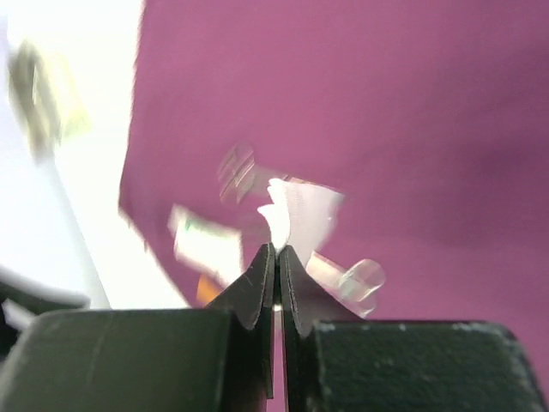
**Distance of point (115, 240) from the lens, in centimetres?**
It's 64.6 cm away.

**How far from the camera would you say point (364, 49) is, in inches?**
Point (364, 49) sits about 8.5 in away.

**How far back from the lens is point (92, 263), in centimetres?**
80.8 cm or so.

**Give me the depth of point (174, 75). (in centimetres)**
I'd estimate 35.3 cm.

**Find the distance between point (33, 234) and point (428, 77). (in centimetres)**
The distance is about 82.7 cm.

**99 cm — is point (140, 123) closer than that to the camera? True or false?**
true

